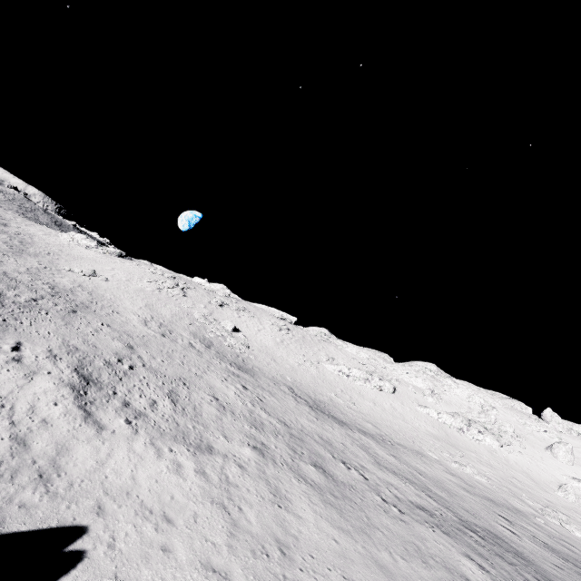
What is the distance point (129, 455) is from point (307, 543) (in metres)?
7.83

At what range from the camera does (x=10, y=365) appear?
1412 centimetres

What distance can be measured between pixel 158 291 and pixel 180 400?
32.6m

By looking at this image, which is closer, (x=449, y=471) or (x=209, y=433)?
(x=209, y=433)

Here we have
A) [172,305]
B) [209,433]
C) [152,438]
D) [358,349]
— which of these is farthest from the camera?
[358,349]

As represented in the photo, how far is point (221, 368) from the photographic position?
1163 inches

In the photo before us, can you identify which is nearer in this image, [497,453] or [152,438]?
[152,438]

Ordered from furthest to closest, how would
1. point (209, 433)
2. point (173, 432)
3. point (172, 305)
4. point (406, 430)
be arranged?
1. point (172, 305)
2. point (406, 430)
3. point (209, 433)
4. point (173, 432)

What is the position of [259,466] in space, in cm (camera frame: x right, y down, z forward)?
(-160, 898, 1484)

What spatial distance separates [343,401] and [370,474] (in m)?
21.0

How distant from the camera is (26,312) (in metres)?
20.1

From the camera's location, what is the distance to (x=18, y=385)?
1307 cm

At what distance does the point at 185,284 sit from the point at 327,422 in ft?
134

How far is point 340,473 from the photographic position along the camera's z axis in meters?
17.6

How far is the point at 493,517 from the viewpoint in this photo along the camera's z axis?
2253 centimetres

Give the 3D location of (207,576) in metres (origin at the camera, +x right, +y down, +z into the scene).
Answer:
(-2.34, 8.04, 8.18)

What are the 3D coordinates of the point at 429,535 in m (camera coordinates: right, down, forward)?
(6.93, 12.17, 14.45)

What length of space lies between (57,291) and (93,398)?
19988mm

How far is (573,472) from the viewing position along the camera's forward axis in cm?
3862

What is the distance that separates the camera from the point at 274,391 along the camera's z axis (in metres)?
30.5

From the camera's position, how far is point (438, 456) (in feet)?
111

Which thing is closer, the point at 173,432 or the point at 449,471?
the point at 173,432

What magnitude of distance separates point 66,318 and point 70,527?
19015mm
